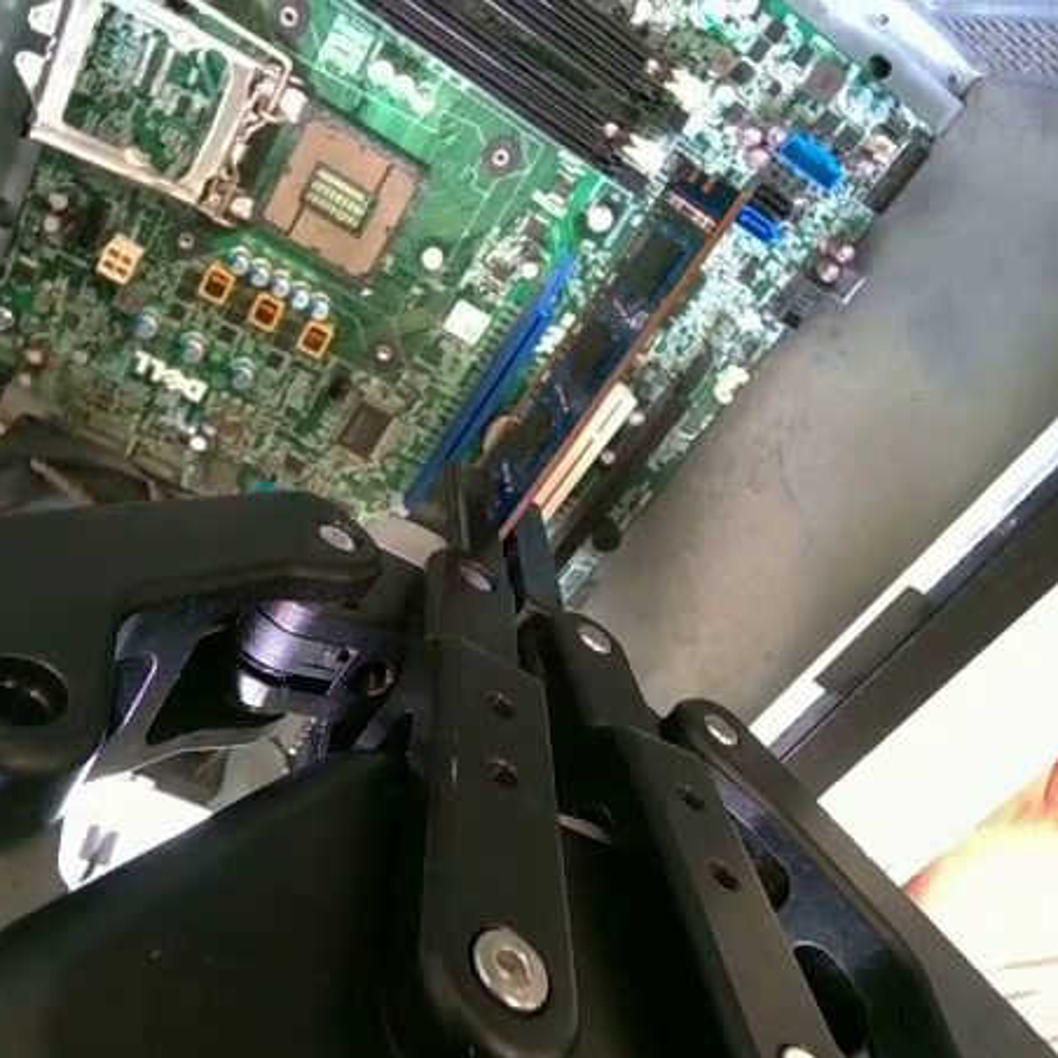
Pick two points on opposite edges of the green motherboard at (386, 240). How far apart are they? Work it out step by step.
Physical size ≈ 25.9 cm
Edge pixels: (36, 173), (801, 320)
Size in pixels = √((801 - 36)² + (320 - 173)²) = 779 px
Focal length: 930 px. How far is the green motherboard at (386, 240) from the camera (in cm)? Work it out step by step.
Depth = focal length × physical size / size in pixels = 930 × 25.9 / 779 = 30.9 cm
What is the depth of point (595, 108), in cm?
28.5
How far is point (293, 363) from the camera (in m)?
0.329
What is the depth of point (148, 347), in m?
0.323
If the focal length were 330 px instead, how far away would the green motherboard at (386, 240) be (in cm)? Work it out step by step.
Depth = focal length × physical size / size in pixels = 330 × 25.9 / 779 = 11.0 cm
